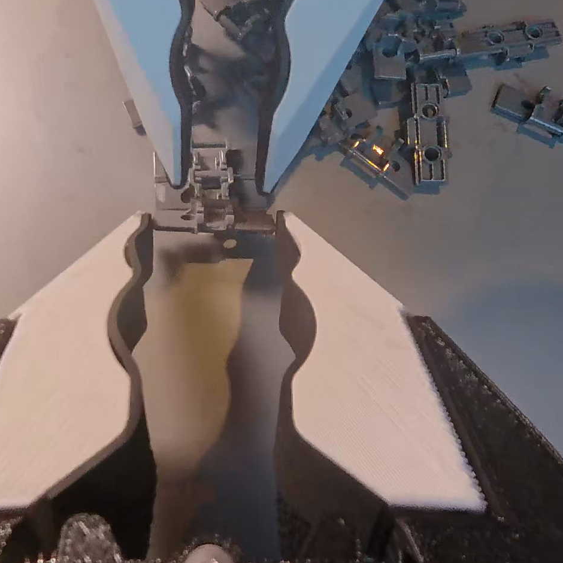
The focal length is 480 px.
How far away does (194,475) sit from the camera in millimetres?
140

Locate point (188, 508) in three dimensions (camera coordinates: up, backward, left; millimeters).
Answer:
(-65, -138, 28)

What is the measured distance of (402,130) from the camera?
7.27 inches

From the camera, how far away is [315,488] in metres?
0.073

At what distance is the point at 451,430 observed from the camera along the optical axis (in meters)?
0.077

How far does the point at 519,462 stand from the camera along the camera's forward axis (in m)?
0.074

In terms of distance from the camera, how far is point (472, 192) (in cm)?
18.3

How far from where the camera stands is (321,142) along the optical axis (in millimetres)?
174

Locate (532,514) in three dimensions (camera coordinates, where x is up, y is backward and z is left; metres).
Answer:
(-0.030, -0.067, -0.031)

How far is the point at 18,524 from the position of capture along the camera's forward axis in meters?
0.058

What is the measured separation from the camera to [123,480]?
6.9 cm

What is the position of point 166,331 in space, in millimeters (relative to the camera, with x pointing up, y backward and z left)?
(-16, -149, 38)
